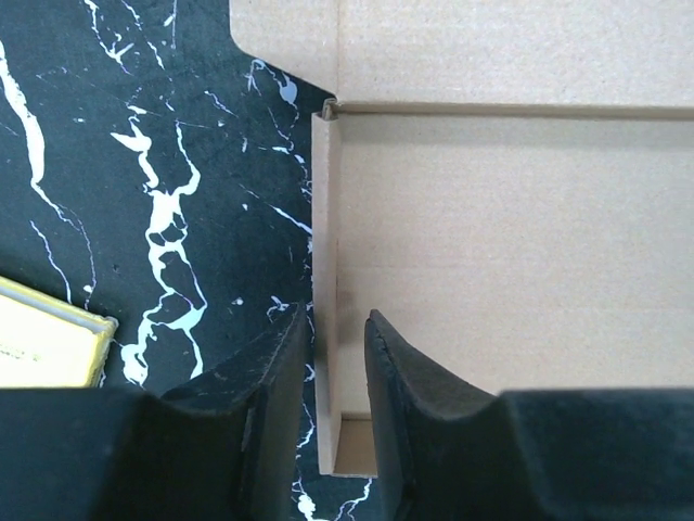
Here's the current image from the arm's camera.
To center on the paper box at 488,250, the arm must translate right.
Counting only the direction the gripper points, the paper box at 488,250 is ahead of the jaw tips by 1 inch.
